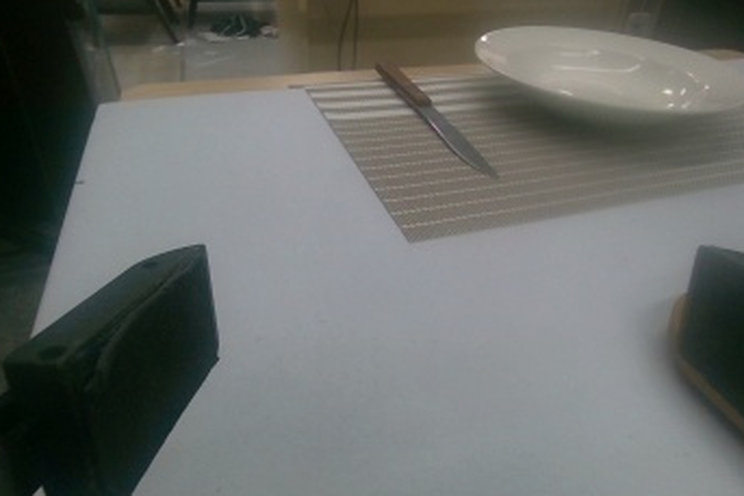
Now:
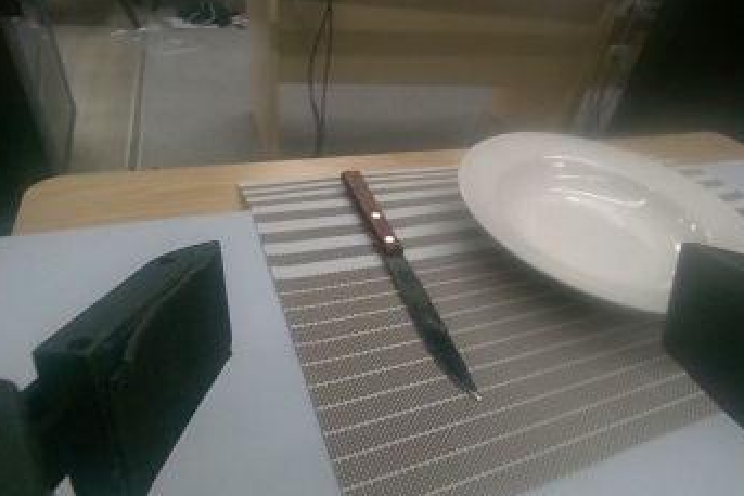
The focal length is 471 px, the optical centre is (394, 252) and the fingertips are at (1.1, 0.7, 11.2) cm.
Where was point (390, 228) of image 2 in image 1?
[419, 90]
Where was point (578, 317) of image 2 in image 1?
[582, 141]
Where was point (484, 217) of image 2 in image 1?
[501, 68]
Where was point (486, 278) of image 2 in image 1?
[503, 121]
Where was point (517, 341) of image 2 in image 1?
[529, 151]
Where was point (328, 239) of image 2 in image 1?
[369, 101]
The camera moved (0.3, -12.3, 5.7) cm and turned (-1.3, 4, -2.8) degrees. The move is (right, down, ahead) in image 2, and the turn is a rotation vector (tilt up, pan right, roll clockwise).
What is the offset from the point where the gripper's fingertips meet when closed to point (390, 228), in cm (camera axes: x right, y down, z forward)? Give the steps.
In image 1: (419, 90)
Lens distortion: small
With the camera's turn undone = (419, 90) rotated by (1.3, -4, 2.8) degrees = (394, 79)
Parallax in y = 79 - 228 = -149 px
Pixels from centre = 79 - 252 = -173 px
Depth = (focal length * move down - pixels from centre * move ahead) / parallax = (471 * (-12.3) - (-173) * 5.7) / (-149) = (-5793.3 - (-986.1)) / (-149) = -4807.2 / (-149) = 32.3 cm
Right of the camera = (x - centre x) * depth / focal length = (390 - 394) * 32.3 / 471 = -0.3 cm
Down from the camera = (y - centre y) * depth / focal length = (228 - 252) * 32.3 / 471 = -1.6 cm
From the fingertips = (right, down, depth) - fingertips = (-0.3, -1.6, 32.3) - (1.1, 0.7, 11.2) = (-1.4, -2.3, 21.1) cm
Between the fingers? no
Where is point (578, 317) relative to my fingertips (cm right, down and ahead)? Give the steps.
In image 1: (582, 141)
Lens distortion: small
With the camera's turn undone = (582, 141) rotated by (1.3, -4, 2.8) degrees = (551, 141)
Parallax in y = 141 - 317 = -176 px
Pixels from centre = 141 - 252 = -111 px
Depth = (focal length * move down - pixels from centre * move ahead) / parallax = (471 * (-12.3) - (-111) * 5.7) / (-176) = (-5793.3 - (-632.7)) / (-176) = -5160.6 / (-176) = 29.3 cm
Right of the camera = (x - centre x) * depth / focal length = (578 - 394) * 29.3 / 471 = 11.4 cm
Down from the camera = (y - centre y) * depth / focal length = (317 - 252) * 29.3 / 471 = 4.0 cm
From the fingertips = (right, down, depth) - fingertips = (11.4, 4.0, 29.3) - (1.1, 0.7, 11.2) = (10.3, 3.3, 18.1) cm
Between the fingers? no
